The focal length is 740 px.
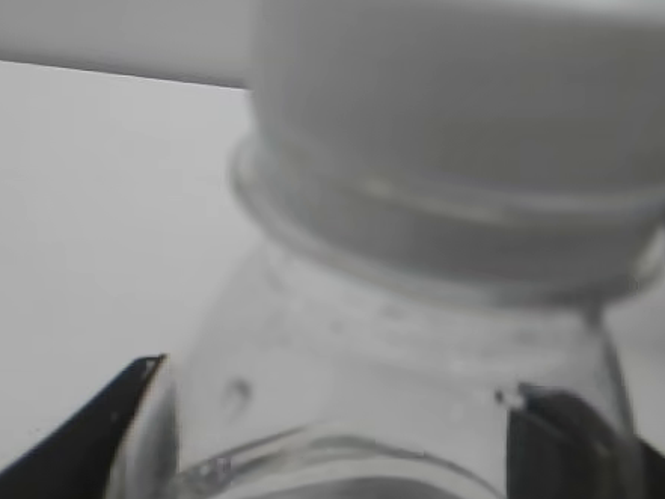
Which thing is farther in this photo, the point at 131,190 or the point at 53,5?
the point at 53,5

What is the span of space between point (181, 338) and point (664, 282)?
25.9cm

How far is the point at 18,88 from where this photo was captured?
0.555 meters

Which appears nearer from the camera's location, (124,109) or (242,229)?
(242,229)

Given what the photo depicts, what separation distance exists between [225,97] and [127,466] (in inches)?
20.39

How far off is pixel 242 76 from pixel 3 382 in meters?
0.380

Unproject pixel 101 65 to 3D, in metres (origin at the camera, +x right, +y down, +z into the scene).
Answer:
(-0.192, -0.153, 0.611)

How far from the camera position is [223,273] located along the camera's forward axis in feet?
1.167

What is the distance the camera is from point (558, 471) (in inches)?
3.97

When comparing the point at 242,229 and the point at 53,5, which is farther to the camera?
the point at 53,5

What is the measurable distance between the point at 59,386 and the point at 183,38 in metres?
0.386

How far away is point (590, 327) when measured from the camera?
0.365 meters

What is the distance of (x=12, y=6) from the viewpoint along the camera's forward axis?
1.955 feet

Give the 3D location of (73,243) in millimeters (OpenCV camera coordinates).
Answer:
(-128, -3, 366)

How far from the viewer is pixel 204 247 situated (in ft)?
1.231

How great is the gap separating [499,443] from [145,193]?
0.247 meters

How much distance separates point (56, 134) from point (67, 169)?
5.7 centimetres

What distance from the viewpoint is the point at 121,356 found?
0.295 m

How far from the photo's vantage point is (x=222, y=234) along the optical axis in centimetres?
39.0

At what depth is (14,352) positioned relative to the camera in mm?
290

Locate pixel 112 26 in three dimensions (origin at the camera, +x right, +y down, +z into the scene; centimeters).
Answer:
(-17.8, -18.0, 59.4)
